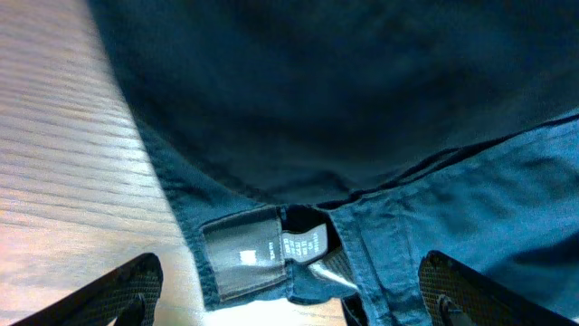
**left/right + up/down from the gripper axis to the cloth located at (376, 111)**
0.043 m right, then 0.031 m up

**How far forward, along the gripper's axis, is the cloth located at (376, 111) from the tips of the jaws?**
approx. 0.073 m

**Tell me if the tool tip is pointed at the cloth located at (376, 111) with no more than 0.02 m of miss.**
no

